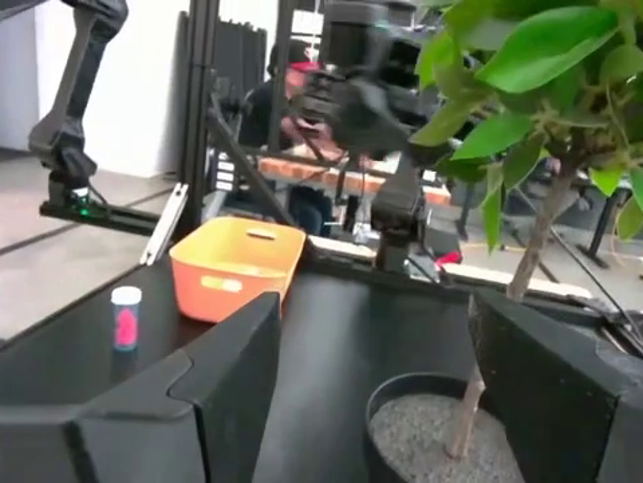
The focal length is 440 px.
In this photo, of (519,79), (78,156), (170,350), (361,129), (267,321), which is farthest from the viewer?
(78,156)

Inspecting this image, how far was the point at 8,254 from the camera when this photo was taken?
2557 millimetres

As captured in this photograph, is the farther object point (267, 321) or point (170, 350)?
point (170, 350)

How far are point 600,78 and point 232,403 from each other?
0.198 metres

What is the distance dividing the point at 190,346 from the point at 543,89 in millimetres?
183

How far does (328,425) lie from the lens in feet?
1.351

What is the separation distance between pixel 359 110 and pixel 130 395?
34.7 cm

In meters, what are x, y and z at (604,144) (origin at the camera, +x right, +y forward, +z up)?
(0.138, 0.203, 0.047)

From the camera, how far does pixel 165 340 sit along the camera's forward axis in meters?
0.506

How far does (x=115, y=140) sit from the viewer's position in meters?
3.543

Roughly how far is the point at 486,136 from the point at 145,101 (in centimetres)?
374.3

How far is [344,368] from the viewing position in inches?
20.11

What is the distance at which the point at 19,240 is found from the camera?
2753 millimetres

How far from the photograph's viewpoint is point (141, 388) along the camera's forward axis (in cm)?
6.4

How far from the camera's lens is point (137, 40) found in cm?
334.7

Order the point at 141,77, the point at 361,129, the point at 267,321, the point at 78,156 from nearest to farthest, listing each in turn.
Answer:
the point at 267,321 < the point at 361,129 < the point at 78,156 < the point at 141,77

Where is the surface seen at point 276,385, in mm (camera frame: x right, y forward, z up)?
(-47, 459, -151)

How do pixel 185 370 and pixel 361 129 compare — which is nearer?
pixel 185 370

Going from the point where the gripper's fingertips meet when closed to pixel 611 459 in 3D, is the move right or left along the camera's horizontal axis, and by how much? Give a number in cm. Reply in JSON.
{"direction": "right", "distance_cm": 2.4}

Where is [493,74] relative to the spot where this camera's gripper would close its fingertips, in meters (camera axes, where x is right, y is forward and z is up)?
(0.053, 0.062, 0.085)

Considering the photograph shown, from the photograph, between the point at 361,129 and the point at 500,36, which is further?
the point at 361,129

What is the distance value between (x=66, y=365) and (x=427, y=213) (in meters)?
0.586

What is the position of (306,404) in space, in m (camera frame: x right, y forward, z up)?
(-0.015, 0.438, -0.164)

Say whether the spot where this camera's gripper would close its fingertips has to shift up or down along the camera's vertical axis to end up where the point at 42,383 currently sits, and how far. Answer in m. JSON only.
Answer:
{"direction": "down", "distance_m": 0.111}

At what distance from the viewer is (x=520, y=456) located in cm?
8.2

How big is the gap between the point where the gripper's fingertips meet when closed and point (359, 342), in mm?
475

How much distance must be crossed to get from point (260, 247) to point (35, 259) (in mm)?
2422
